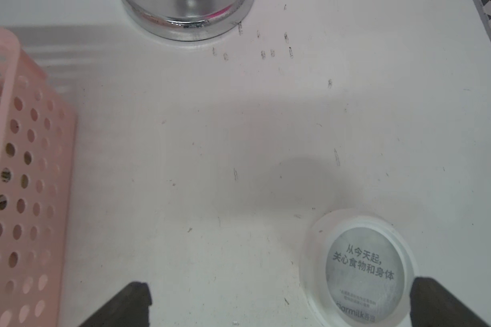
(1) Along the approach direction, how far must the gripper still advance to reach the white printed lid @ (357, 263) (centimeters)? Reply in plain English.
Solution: Approx. 5.8 cm.
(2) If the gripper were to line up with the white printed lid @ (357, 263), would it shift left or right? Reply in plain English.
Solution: For the white printed lid @ (357, 263), it's right.
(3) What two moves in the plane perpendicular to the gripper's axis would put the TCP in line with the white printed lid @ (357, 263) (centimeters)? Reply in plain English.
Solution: Go 5.6 cm to the right and 5.8 cm down.
